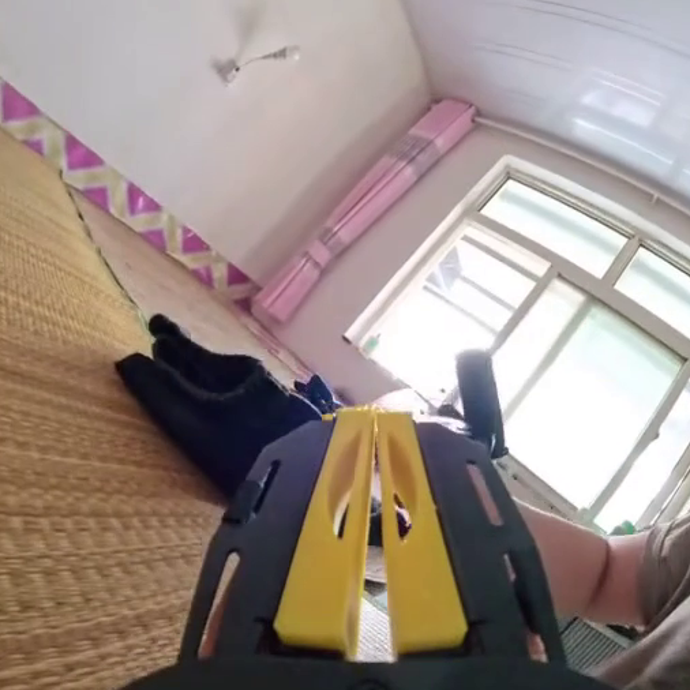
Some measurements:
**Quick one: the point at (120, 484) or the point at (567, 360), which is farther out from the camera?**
point at (567, 360)

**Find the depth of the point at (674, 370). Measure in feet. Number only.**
6.2

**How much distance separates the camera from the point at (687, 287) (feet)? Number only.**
6.5

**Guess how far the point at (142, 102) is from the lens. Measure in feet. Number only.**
5.7

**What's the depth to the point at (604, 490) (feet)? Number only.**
5.9

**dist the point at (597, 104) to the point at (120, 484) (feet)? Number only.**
9.8

